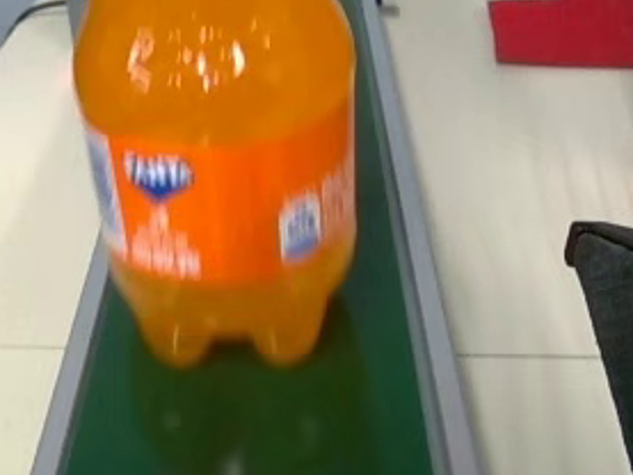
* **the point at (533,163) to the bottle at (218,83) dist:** 27.0 centimetres
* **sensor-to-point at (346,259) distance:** 22.3 centimetres
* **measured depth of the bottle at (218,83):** 18.4 centimetres
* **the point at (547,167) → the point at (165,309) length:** 25.6 centimetres
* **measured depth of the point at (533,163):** 42.8 centimetres
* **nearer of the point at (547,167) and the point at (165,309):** the point at (165,309)
